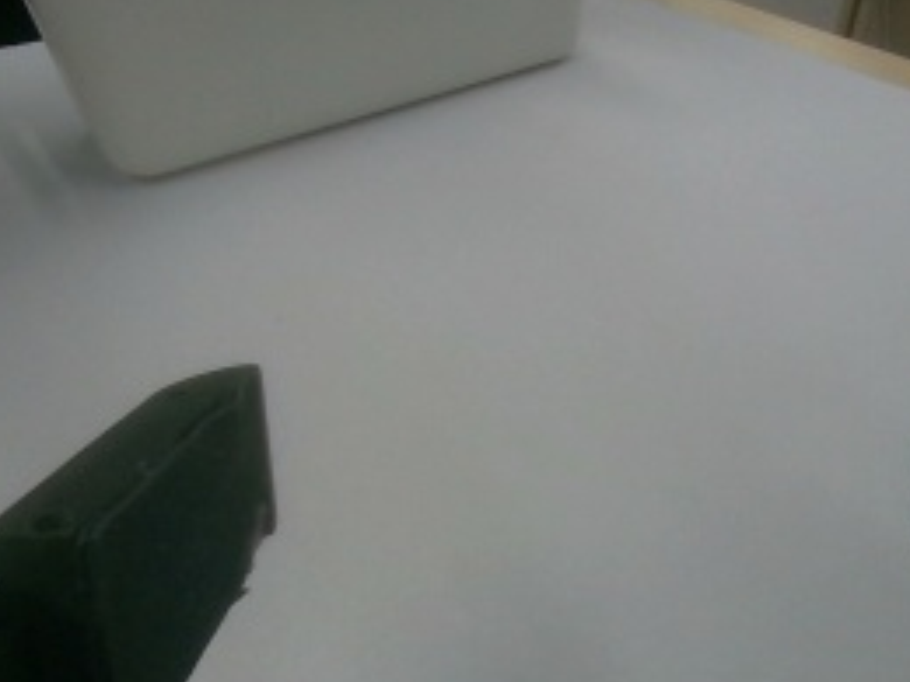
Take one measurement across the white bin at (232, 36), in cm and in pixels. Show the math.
True span ≈ 25.5 cm
Edges: (54, 52), (568, 52)
Span in the image = 568 − 54 = 514 px
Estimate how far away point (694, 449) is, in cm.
22.9
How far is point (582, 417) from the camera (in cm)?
23.8
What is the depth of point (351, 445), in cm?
22.9
